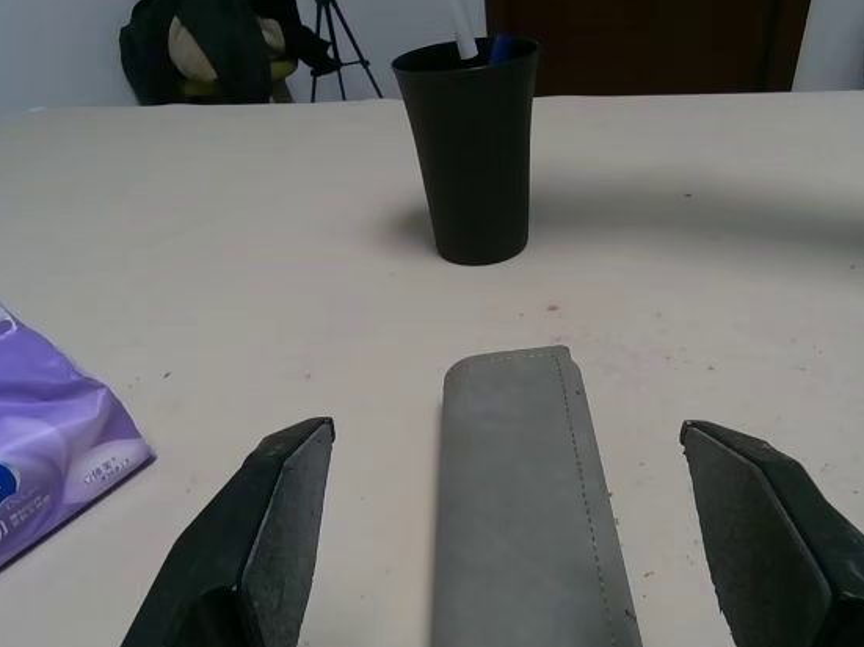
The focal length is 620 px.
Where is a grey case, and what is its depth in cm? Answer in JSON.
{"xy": [533, 603], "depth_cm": 17.2}
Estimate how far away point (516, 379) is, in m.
0.247
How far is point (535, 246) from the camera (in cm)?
39.5
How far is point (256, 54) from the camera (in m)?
1.389
